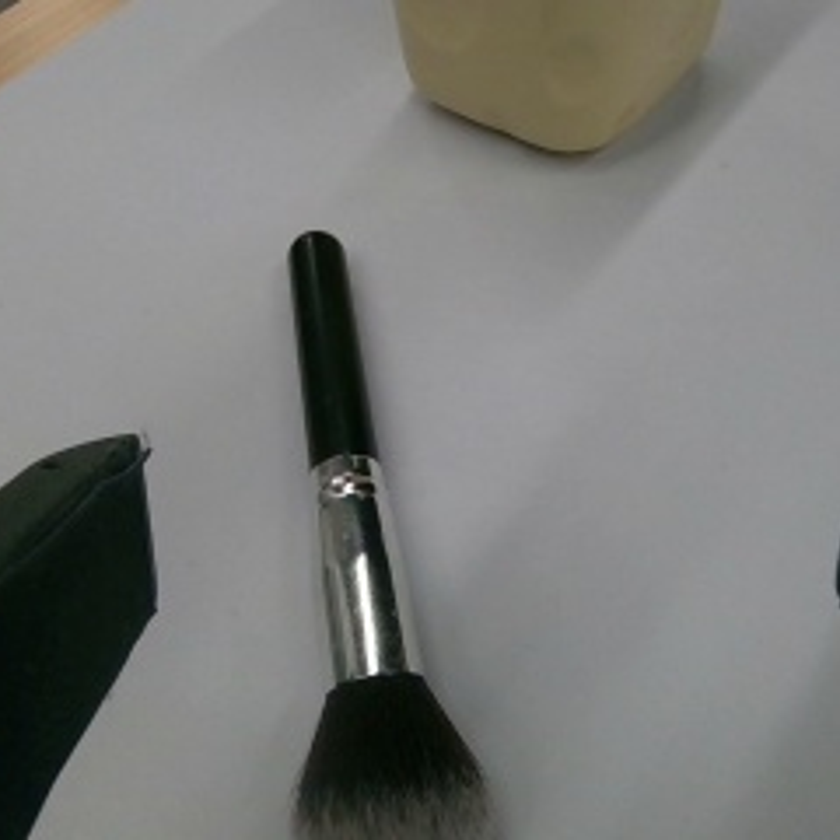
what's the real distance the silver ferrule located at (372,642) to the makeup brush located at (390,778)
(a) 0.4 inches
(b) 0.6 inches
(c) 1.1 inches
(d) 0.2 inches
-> (c) 1.1 inches
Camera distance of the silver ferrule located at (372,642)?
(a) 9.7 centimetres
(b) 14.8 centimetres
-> (b) 14.8 centimetres
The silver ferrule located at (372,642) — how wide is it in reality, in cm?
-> 1.6 centimetres.
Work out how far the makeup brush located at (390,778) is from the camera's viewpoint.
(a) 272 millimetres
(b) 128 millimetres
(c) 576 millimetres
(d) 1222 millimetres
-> (b) 128 millimetres
